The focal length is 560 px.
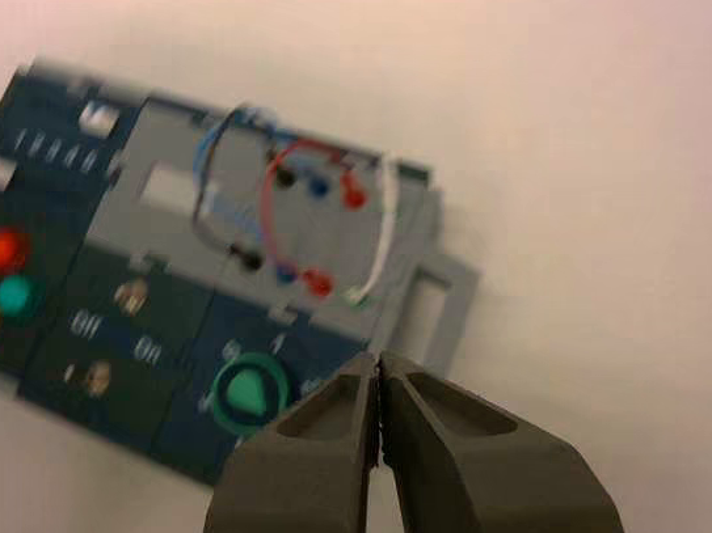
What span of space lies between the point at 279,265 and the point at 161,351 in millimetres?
89

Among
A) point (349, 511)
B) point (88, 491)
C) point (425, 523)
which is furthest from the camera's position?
point (88, 491)

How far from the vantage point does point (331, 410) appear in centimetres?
9.9

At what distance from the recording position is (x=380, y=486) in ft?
1.255

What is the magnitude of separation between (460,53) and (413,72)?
0.040m

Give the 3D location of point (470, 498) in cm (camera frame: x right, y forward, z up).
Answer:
(1.5, 7.1, -3.0)

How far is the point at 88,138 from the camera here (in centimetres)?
37.6

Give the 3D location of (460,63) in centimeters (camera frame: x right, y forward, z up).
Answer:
(8.2, 44.2, 16.0)

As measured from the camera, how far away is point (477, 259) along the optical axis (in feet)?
1.331

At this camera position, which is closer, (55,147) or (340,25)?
(55,147)

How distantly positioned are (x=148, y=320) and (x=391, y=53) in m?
0.282

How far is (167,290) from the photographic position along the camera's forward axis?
1.129 ft

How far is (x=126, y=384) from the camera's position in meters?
0.335

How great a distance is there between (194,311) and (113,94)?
16.6cm

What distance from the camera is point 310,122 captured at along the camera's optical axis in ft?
1.476

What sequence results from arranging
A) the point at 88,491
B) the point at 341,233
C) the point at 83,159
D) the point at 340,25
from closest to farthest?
the point at 341,233, the point at 83,159, the point at 88,491, the point at 340,25

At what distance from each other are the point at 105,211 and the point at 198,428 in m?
0.155

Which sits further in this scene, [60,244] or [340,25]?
[340,25]

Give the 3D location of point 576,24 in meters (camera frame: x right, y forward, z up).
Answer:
(0.170, 0.434, 0.188)

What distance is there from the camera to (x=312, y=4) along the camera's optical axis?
1.557ft

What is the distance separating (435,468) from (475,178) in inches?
13.99

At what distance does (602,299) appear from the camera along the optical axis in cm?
38.7

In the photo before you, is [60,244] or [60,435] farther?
[60,435]
